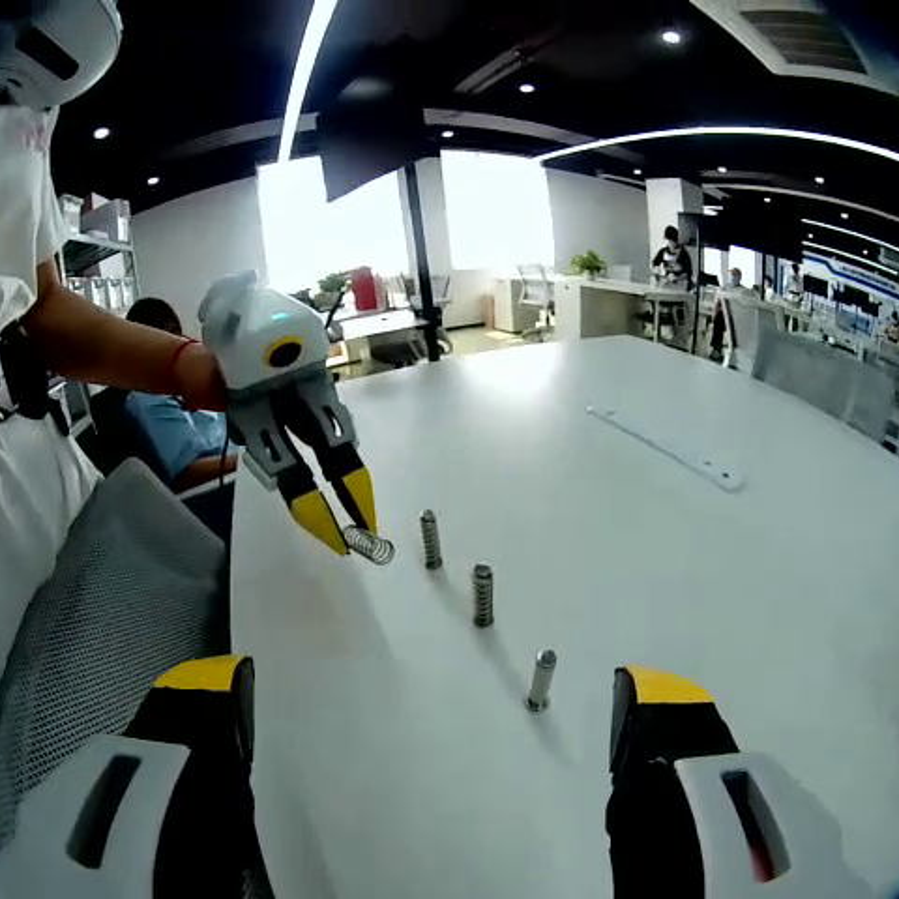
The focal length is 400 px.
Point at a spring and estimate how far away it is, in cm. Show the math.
Pixel: (369, 544)
Endpoints: (342, 532), (393, 557)
Size in the image = sqrt((393 - 342)^2 + (557 - 532)^2) = 57 px
Physical size ≈ 3.7 cm
Depth = focal length * physical size / size in the image = 400 * 3.7 / 57 = 26.0 cm
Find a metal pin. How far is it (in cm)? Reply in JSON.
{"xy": [544, 665], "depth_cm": 19.9}
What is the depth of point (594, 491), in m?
0.429
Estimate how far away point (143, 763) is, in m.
0.065
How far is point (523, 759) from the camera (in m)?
0.197
